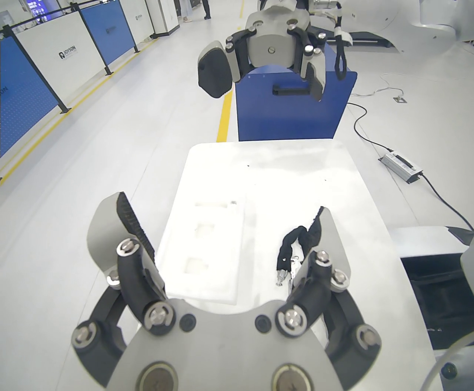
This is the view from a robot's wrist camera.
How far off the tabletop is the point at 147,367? Around 371 mm.
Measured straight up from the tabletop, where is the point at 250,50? Around 378 mm.
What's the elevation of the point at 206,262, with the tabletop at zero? Around 28 mm.
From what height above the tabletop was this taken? Around 437 mm.
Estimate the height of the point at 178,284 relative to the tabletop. Around 33 mm.
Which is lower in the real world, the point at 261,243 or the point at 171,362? The point at 261,243.
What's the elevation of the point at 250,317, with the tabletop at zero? Around 365 mm.
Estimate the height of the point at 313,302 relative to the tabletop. Around 357 mm.
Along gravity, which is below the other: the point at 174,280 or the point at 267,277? The point at 267,277.
